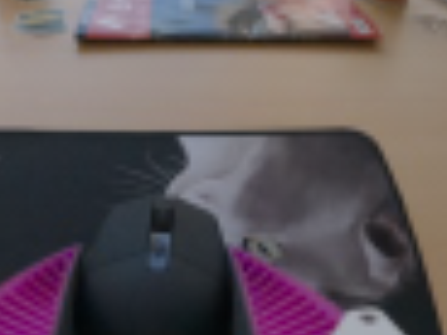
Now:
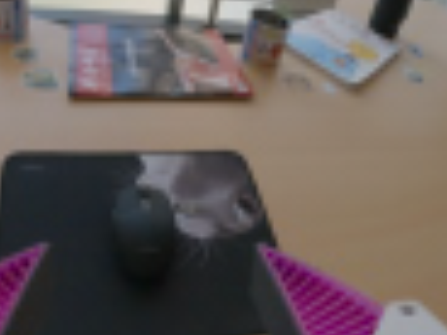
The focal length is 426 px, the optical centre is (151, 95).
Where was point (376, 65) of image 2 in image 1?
out of view
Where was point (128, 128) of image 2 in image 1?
[168, 90]
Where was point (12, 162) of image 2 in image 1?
out of view
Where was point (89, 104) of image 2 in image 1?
[111, 52]
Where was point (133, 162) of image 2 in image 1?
[166, 149]
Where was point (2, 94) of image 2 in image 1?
out of view
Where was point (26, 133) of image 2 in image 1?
out of view
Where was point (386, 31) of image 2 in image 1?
out of view
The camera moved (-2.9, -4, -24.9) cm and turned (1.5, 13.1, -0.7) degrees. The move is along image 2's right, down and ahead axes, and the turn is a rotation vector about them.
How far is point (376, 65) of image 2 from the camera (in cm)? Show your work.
In image 1: out of view, so can't triangulate
Depth by eye ~ 76.1 cm
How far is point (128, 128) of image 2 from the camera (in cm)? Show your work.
In image 1: (168, 90)
Lens distortion: small
With the camera's turn undone = (168, 90) rotated by (-1.5, -13.1, 0.7) degrees = (70, 101)
Parallax in x = 70 - 128 = -58 px
Pixels from centre = 70 - 151 = -81 px
Depth = (focal length * move right - pixels from centre * move ahead) / parallax = (426 * (-2.9) - (-81) * (-24.9)) / (-58) = (-1235.4 - 2016.9) / (-58) = -3252.3 / (-58) = 56.1 cm
